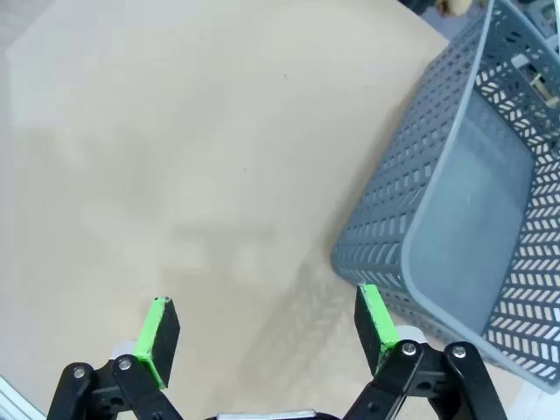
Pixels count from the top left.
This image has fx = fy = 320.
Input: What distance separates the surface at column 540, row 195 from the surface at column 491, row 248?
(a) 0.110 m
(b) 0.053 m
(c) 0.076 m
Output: (a)
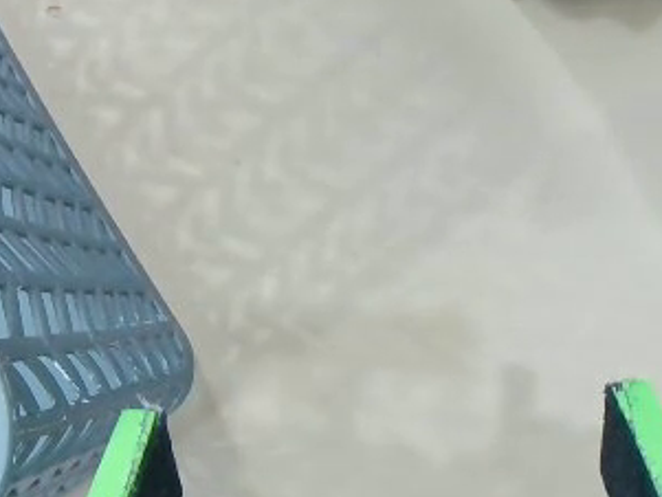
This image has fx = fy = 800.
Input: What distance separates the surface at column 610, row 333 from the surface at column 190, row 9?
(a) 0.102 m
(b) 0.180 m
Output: (b)
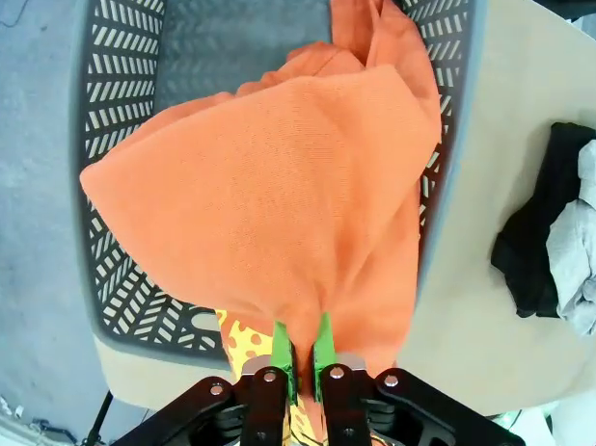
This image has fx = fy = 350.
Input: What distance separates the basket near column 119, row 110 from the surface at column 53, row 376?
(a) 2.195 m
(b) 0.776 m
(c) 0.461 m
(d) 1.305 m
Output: (a)
